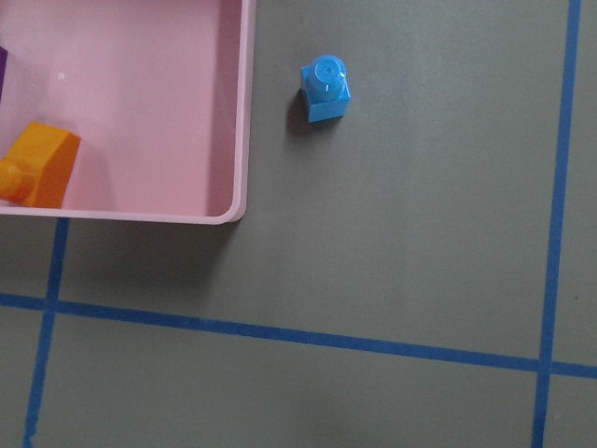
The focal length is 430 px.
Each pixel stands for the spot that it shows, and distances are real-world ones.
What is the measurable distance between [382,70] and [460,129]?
0.08 m

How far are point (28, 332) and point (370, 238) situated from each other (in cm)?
28.0

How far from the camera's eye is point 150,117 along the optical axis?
351mm

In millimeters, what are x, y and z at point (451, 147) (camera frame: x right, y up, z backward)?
(124, 61, -352)

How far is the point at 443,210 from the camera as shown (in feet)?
1.14

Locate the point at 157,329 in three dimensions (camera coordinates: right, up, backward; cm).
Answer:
(-11.2, -8.4, -33.8)

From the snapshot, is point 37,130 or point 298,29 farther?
point 298,29

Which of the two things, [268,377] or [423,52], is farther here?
[423,52]

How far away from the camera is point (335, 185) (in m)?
0.35

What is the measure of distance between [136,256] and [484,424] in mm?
303

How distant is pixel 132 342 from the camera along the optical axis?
33.7 centimetres

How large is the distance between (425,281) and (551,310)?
0.10m

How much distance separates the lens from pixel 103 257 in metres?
0.34

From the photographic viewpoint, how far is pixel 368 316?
13.40 inches

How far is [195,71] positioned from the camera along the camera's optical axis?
35.4 centimetres

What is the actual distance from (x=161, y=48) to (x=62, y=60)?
83 mm

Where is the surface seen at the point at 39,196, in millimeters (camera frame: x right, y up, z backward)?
(-190, 19, -315)

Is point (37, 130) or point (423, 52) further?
point (423, 52)

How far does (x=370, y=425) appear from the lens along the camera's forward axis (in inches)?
13.13

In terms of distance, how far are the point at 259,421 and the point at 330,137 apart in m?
0.23

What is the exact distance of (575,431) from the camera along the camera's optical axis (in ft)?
1.10
